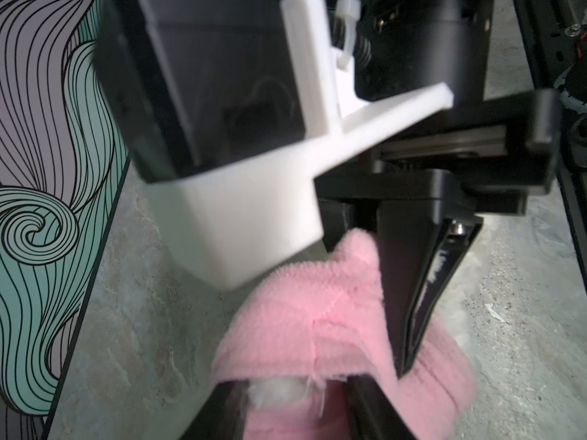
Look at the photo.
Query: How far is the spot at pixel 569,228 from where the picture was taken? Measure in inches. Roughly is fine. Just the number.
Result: 11
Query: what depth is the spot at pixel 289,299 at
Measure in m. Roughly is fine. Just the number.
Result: 0.09
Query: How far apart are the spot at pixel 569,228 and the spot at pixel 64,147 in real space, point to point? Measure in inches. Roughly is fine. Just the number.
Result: 31
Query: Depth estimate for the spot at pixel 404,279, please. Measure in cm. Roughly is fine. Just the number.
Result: 9
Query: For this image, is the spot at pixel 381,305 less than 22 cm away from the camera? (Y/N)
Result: Y
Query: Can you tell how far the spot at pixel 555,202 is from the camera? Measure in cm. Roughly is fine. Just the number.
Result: 29
